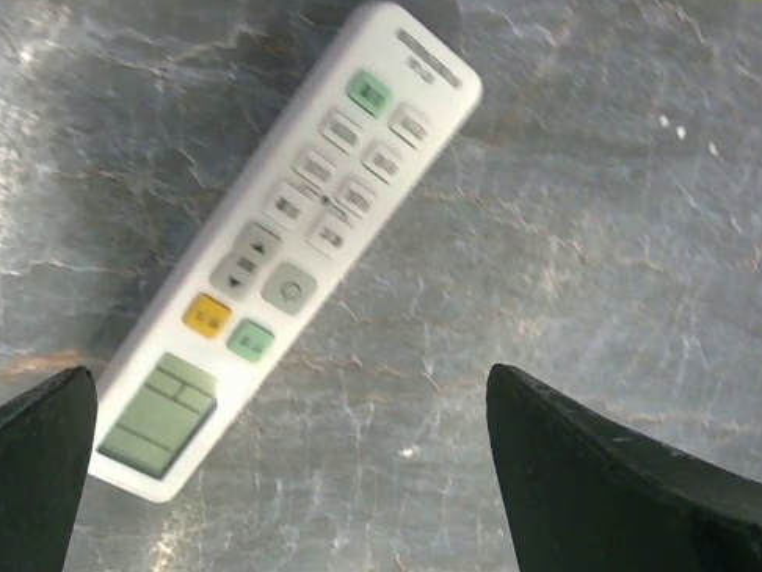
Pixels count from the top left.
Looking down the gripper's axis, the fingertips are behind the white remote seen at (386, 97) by 6.0 centimetres.
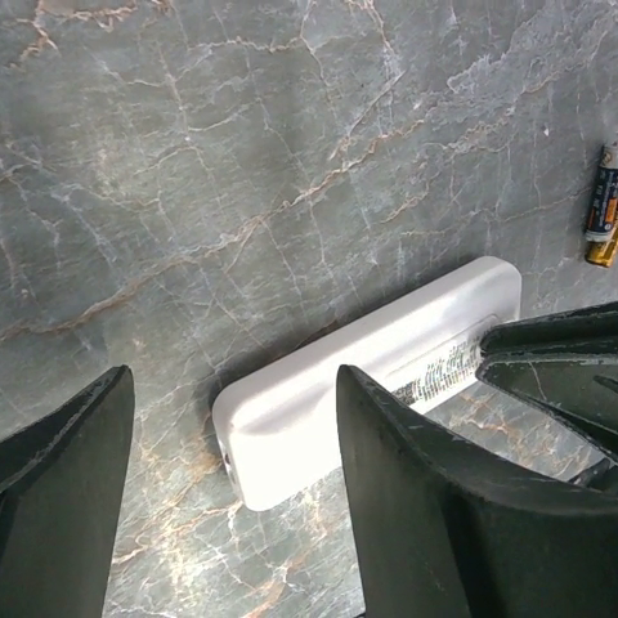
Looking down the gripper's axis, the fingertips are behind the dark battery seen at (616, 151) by 11.8 centimetres.
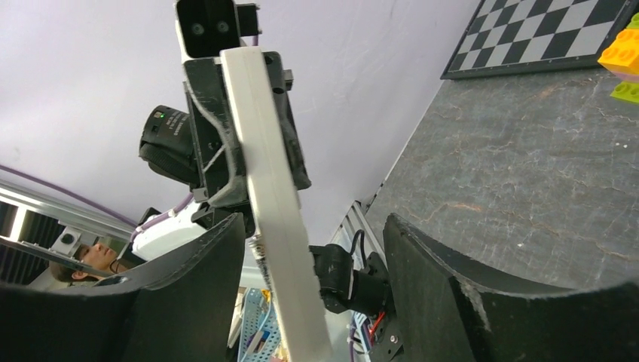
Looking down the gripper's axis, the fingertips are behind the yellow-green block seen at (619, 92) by 18.2 centimetres.
